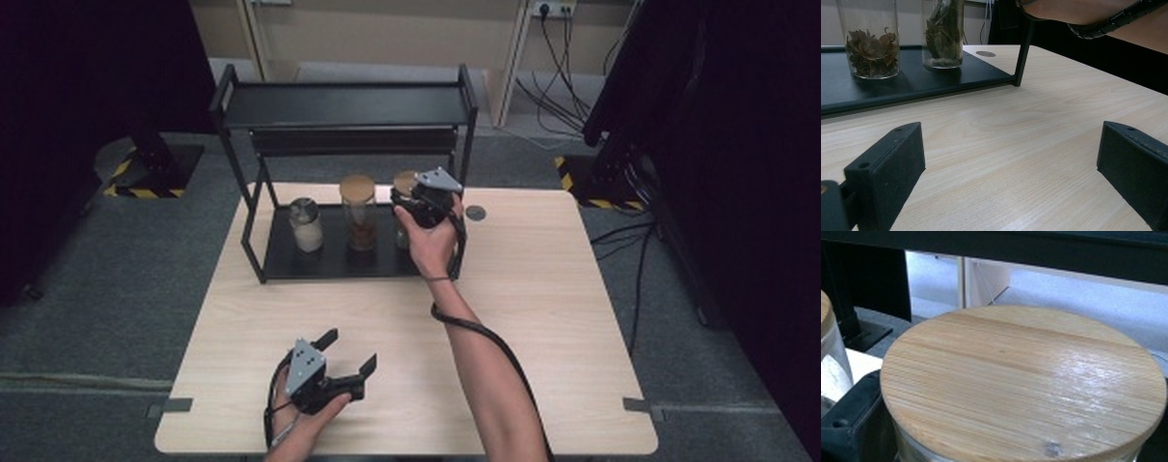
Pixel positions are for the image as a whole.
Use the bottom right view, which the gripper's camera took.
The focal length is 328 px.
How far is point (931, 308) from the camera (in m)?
1.869
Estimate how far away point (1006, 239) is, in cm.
15.5
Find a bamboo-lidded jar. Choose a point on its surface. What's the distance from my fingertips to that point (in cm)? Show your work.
Where the fingertips would meet: at (1005, 383), depth: about 11.2 cm
Bamboo-lidded jar: at (1023, 410), depth: about 5.7 cm
Ahead = object depth - fingertip depth = 5.7 - 11.2 = -5.5 cm
Right of the fingertips: about -0.1 cm
Down from the fingertips: about 0.1 cm
Straight-line distance = sqrt(ahead^2 + right^2 + down^2) = sqrt((-5.5)^2 + (-0.1)^2 + 0.1^2) = 5.5 cm
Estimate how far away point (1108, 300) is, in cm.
197.0
